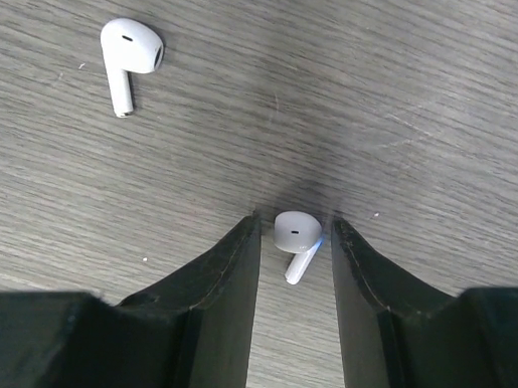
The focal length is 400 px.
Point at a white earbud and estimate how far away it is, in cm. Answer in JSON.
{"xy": [133, 48], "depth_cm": 11.8}
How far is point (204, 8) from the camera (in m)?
0.125
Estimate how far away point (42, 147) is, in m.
0.141
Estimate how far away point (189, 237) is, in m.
0.153
